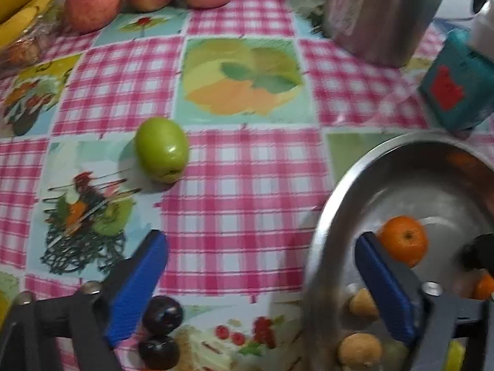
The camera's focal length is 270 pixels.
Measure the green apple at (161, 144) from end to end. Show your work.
Physical size ≈ 4.7 cm
Edge pixels: (155, 116), (170, 184)
Size in pixels = sqrt((170 - 155)^2 + (184 - 116)^2) = 70 px
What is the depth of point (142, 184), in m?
0.18
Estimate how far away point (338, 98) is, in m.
0.23
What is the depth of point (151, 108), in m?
0.21
